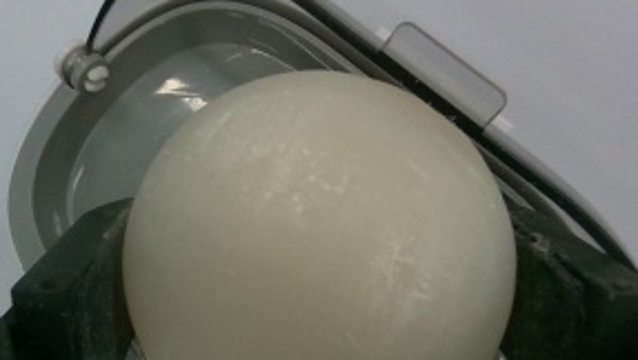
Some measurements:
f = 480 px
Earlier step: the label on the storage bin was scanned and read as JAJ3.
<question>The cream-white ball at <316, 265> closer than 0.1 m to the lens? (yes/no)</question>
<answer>yes</answer>
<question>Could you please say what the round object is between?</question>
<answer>The two gripper jaws</answer>
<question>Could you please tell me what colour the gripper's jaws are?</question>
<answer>Dark, nearly black</answer>
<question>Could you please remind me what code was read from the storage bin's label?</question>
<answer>JAJ3</answer>
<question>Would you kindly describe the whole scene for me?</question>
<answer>A smooth, cream-white round object fills the middle of the view, with a dark gripper jaw on either side of it. Behind it is a grey plastic container with a rounded rim and a clear tab along one edge. The container rests on a plain, pale surface.</answer>
